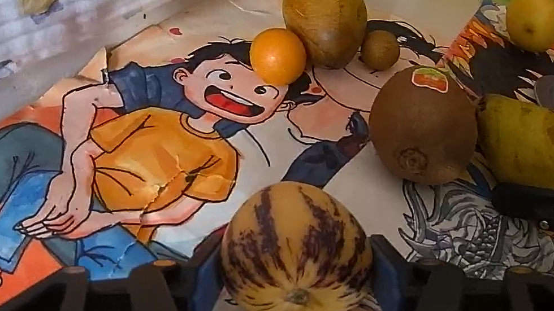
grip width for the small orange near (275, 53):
3 cm
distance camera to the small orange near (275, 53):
23 cm
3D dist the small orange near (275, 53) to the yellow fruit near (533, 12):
23 cm
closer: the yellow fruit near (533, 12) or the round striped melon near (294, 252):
the round striped melon
